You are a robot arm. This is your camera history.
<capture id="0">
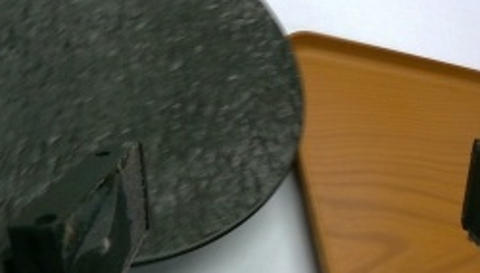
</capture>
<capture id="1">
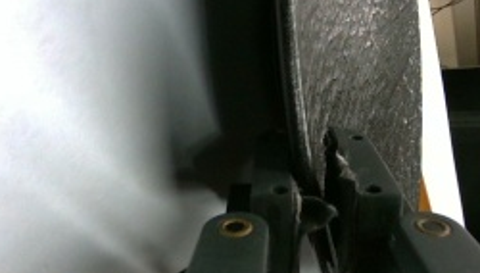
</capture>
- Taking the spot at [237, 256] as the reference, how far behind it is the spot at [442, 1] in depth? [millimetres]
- 1265 mm.
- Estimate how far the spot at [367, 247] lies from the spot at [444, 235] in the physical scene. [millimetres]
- 16 mm.
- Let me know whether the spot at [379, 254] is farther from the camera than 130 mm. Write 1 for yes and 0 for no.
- 0
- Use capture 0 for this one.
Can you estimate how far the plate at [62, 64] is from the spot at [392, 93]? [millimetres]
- 213 mm.
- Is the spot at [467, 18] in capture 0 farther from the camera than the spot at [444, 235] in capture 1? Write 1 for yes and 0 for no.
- 1
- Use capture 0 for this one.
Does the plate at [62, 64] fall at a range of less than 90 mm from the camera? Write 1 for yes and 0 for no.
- 0
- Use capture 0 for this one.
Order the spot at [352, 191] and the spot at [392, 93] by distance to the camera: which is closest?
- The spot at [352, 191].
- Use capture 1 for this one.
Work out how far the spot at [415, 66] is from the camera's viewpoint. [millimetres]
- 236 mm.
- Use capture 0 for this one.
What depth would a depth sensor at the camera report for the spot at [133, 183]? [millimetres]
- 87 mm.
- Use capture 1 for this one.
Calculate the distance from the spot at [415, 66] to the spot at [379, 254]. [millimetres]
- 187 mm.
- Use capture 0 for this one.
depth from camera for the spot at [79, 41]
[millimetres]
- 203 mm.
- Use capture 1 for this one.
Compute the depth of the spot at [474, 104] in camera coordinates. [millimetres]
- 1245 mm.
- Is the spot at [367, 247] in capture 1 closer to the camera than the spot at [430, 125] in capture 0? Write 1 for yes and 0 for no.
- 1
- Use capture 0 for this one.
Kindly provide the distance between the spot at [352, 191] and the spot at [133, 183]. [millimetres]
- 166 mm.
